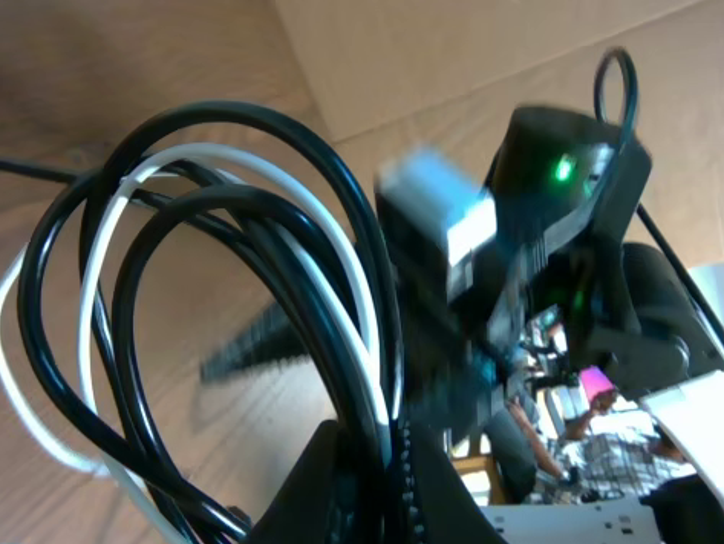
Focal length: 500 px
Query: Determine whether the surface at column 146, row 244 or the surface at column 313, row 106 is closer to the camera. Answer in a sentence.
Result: The closer one is the surface at column 146, row 244.
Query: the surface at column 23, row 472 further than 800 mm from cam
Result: No.
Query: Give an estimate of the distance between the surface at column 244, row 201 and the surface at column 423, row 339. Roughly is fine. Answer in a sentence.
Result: The distance is about 140 mm.
